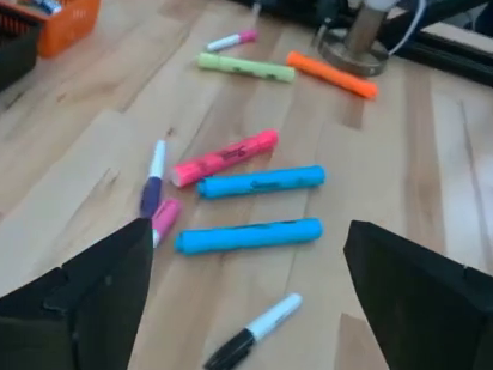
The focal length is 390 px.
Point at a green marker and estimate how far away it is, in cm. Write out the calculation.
Location: (268, 71)
Opposite edges: (197, 59), (294, 75)
Size in pixels = √((294 − 197)² + (75 − 59)²) = 98 px
Real size ≈ 12.1 cm
Distance = focal length × real size ÷ size in pixels = 390 × 12.1 ÷ 98 = 48.2 cm
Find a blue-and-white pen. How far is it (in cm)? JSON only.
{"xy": [151, 190], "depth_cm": 32.3}
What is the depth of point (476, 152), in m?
0.46
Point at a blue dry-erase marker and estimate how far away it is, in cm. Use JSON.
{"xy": [277, 180], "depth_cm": 34.9}
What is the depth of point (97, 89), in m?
0.41
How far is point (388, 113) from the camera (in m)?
0.48
